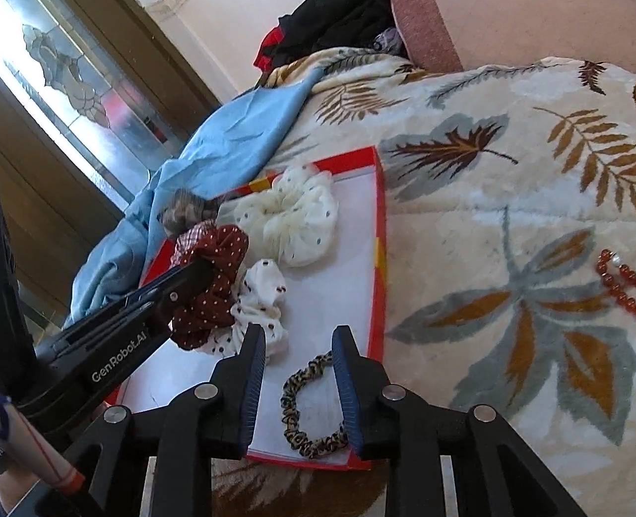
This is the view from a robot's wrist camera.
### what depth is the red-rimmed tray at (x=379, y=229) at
0.204 m

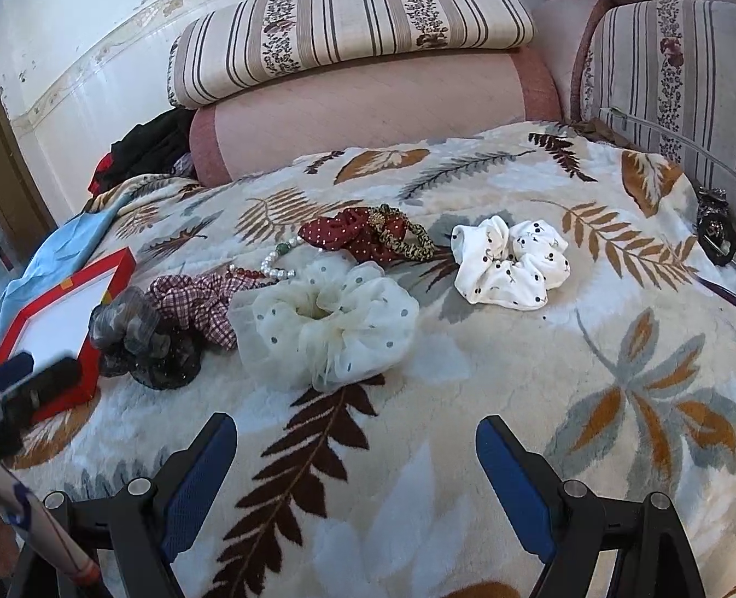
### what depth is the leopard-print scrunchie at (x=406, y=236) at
0.287 m

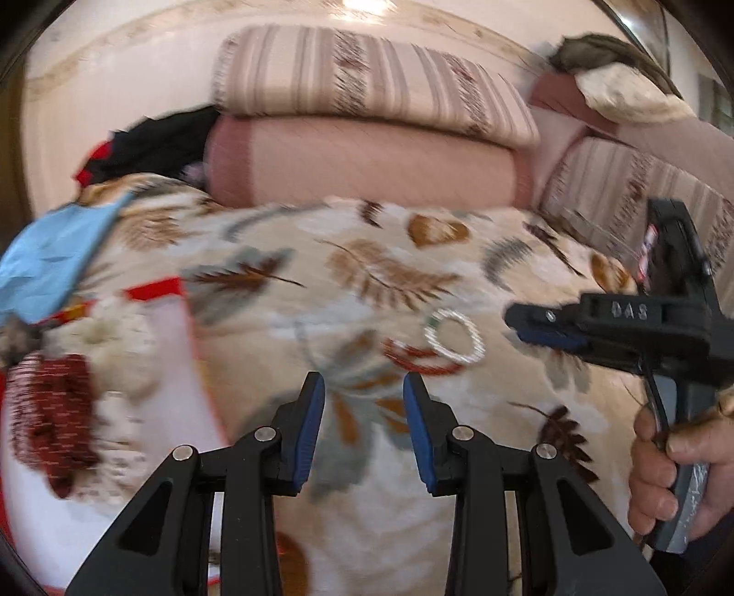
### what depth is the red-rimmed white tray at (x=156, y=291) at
0.229 m

